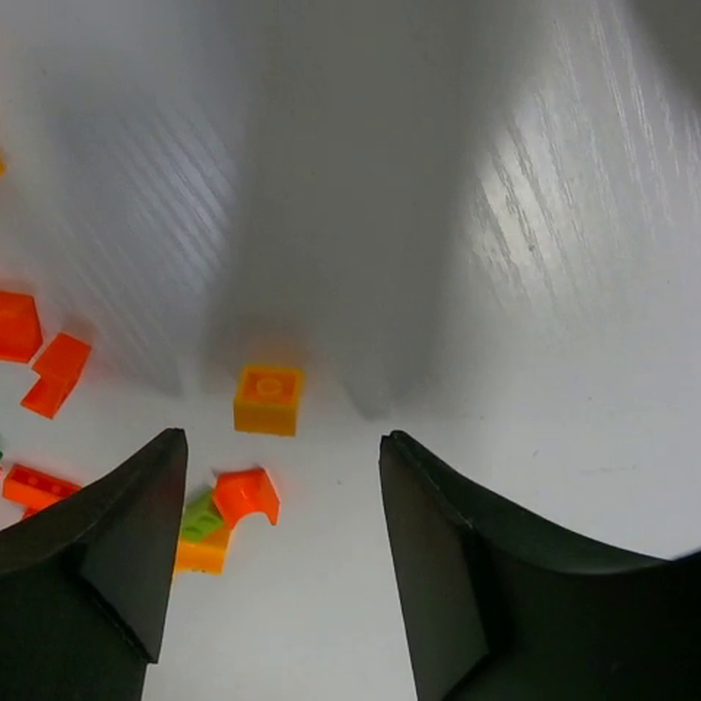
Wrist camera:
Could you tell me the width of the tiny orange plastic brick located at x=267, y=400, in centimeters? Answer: around 1.6 cm
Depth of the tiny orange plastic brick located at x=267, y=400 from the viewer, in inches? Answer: around 5.6 in
